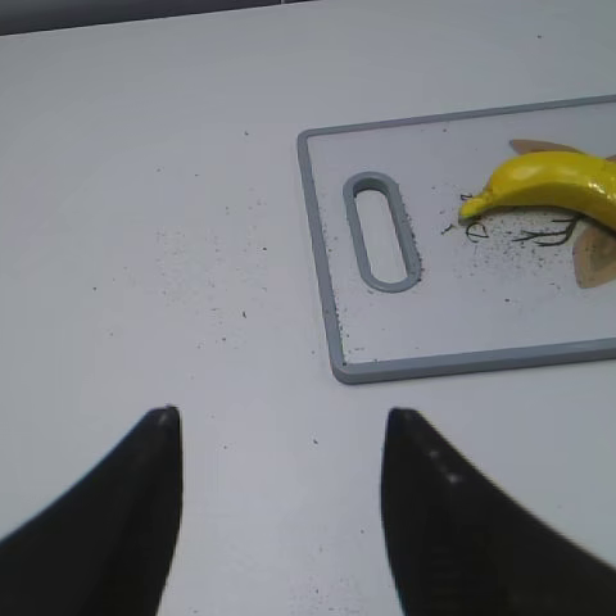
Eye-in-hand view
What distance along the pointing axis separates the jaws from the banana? Roughly 30.0 centimeters ahead of the tips.
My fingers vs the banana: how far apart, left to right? It comes to 20.2 centimeters right.
